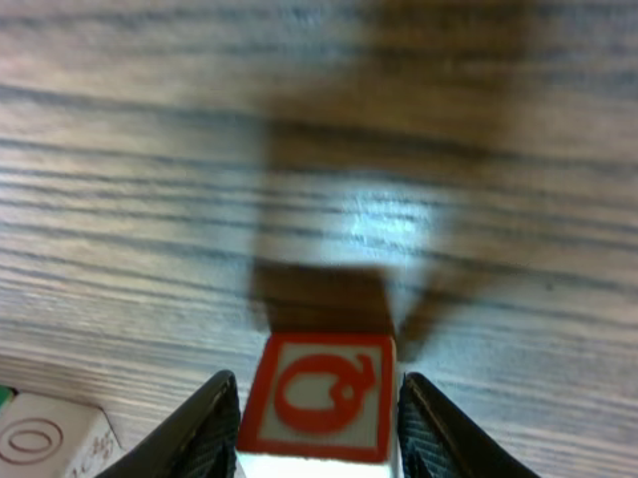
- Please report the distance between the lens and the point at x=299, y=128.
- 7.0 centimetres
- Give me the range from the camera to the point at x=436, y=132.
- 6.7 centimetres
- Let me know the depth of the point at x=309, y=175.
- 7.5 centimetres
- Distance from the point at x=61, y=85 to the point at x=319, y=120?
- 4.4 centimetres
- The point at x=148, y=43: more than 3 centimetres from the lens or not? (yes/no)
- yes
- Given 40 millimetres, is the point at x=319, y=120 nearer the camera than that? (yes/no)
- no
